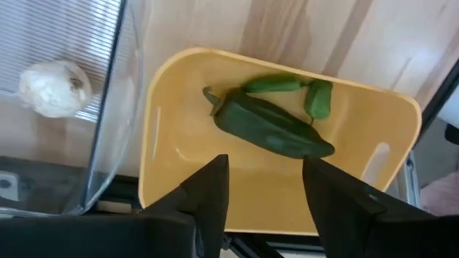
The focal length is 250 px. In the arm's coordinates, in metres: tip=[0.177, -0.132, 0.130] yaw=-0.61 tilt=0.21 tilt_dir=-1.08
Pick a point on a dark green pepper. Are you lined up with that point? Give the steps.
Dark green pepper: at (249, 117)
Spot straight below the gripper: (231, 90)
Offset right in the picture ≈ 0.014 m
Offset up in the picture ≈ -0.021 m
Picture right, in the arm's axes = (cos(yaw), sin(yaw)) = (cos(-0.61), sin(-0.61)) = (0.820, -0.573)
Picture up, in the arm's axes = (-sin(yaw), cos(yaw)) = (0.573, 0.820)
Move = offset right * picture right + offset up * picture up = 0.014 * (0.820, -0.573) + (-0.021) * (0.573, 0.820) = (-0.001, -0.025) m
New position = tip + move = (0.177, -0.132) + (-0.001, -0.025) = (0.176, -0.157) m
Distance to move = sqrt((-0.001)^2 + (-0.025)^2) = 0.025 m
Lined up (within 0.02 m)? 0.025 >= 0.02, so no
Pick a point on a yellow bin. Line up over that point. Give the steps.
Yellow bin: at (370, 128)
Spot straight below the gripper: (231, 90)
Offset right in the picture ≈ 0.130 m
Offset up in the picture ≈ -0.039 m
Picture right, in the arm's axes = (cos(yaw), sin(yaw)) = (cos(-0.61), sin(-0.61)) = (0.820, -0.573)
Picture up, in the arm's axes = (-sin(yaw), cos(yaw)) = (0.573, 0.820)
Move = offset right * picture right + offset up * picture up = 0.130 * (0.820, -0.573) + (-0.039) * (0.573, 0.820) = (0.084, -0.106) m
New position = tip + move = (0.177, -0.132) + (0.084, -0.106) = (0.261, -0.238) m
Distance to move = sqrt(0.084^2 + (-0.106)^2) = 0.135 m
Lined up before moving (within 0.02 m)? 0.135 >= 0.02, so no
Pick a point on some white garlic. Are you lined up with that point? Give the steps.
White garlic: at (54, 87)
Spot straight below the gripper: (231, 90)
Offset right in the picture ≈ -0.128 m
Offset up in the picture ≈ 0.017 m
Picture right, in the arm's axes = (cos(yaw), sin(yaw)) = (cos(-0.61), sin(-0.61)) = (0.820, -0.573)
Picture up, in the arm's axes = (-sin(yaw), cos(yaw)) = (0.573, 0.820)
Move = offset right * picture right + offset up * picture up = -0.128 * (0.820, -0.573) + 0.017 * (0.573, 0.820) = (-0.095, 0.087) m
New position = tip + move = (0.177, -0.132) + (-0.095, 0.087) = (0.082, -0.045) m
Distance to move = sqrt((-0.095)^2 + 0.087^2) = 0.129 m
Lined up (within 0.02 m)? 0.129 >= 0.02, so no
